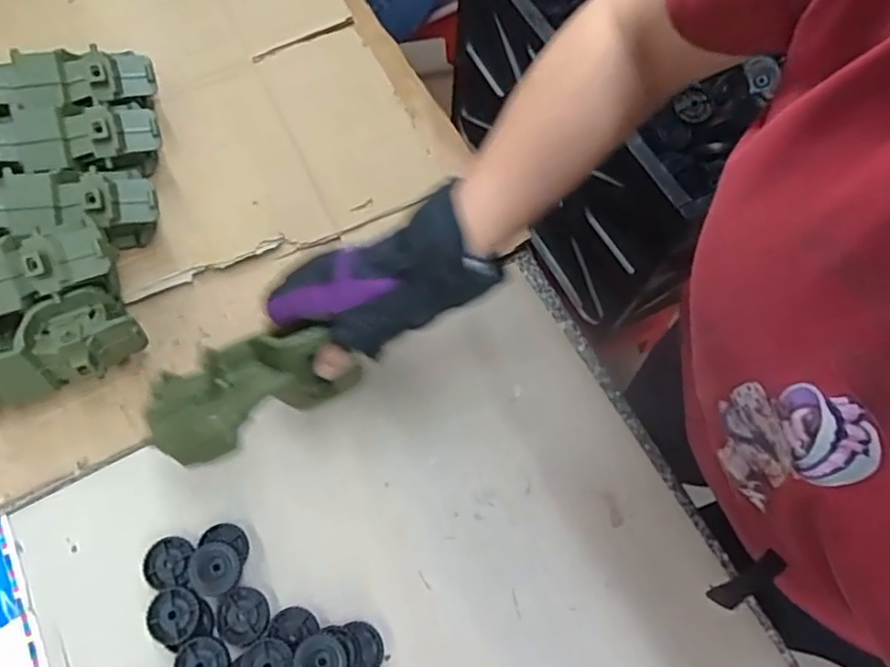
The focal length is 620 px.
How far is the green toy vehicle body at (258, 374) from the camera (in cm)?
50.1
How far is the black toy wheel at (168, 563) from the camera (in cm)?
54.1
